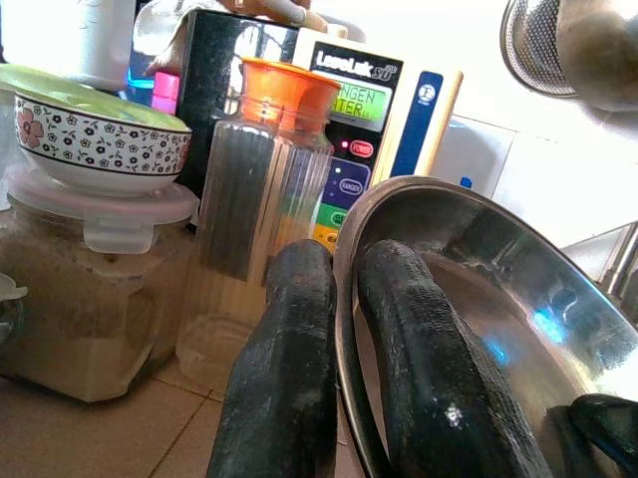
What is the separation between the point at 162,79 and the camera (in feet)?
1.30

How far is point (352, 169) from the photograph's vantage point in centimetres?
33.4

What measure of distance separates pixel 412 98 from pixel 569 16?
7.66 inches

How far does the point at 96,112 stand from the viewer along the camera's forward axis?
0.23m

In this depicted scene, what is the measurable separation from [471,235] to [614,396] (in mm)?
90

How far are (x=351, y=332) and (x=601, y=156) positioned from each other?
52.4 cm

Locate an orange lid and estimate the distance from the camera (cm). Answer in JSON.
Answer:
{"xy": [287, 92], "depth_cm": 26.1}

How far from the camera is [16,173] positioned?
0.769 feet

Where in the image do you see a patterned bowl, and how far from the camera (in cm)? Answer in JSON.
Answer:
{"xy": [90, 138], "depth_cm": 22.2}

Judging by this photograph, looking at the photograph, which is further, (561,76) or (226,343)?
(561,76)

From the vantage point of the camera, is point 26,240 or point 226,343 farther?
point 226,343

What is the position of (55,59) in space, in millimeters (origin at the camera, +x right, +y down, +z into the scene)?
(-249, -168, 369)

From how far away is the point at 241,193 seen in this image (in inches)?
10.99

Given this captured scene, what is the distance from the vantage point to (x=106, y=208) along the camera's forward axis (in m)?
0.23

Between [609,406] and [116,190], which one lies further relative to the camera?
[116,190]

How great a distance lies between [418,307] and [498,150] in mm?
481

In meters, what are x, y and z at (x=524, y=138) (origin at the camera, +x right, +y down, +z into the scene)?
(0.247, -0.123, 0.484)

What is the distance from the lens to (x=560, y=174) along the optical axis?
1.595 feet

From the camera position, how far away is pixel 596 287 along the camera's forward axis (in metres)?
0.19
